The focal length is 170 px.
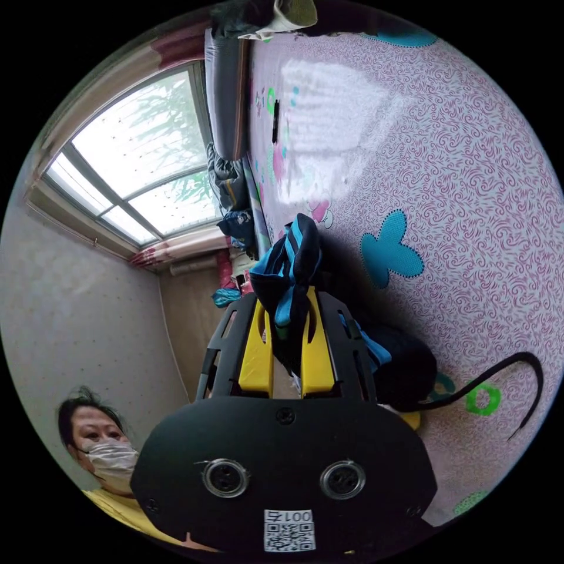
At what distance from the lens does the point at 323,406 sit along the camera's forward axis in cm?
4.7

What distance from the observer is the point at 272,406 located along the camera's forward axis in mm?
47
